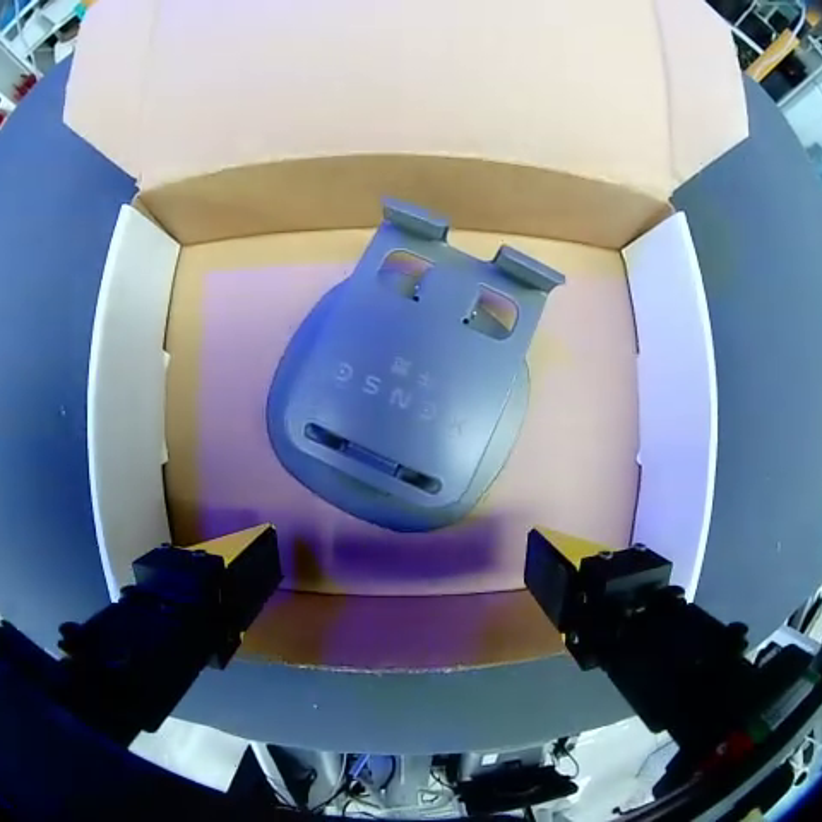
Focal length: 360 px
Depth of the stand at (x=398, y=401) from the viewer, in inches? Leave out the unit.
4
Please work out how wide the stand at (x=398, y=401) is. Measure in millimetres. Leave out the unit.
79
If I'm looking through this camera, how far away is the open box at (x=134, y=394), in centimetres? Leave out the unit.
11
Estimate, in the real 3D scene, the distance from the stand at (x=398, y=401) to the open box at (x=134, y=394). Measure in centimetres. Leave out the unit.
10
